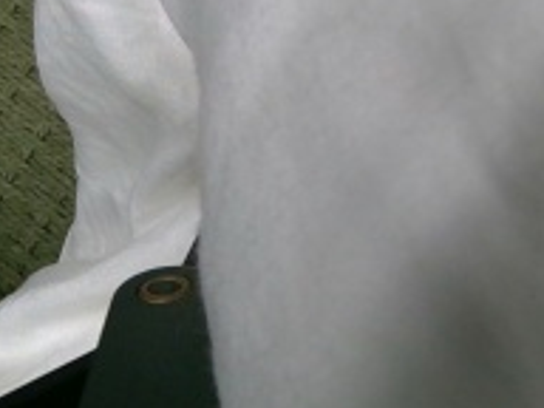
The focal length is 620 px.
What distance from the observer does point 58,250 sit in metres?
0.300

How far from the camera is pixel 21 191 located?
0.306m

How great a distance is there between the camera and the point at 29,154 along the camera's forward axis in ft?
1.007

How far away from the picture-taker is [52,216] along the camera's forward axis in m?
0.302

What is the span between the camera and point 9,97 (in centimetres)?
31.1

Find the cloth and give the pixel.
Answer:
(528, 194)

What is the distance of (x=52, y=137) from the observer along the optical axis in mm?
306
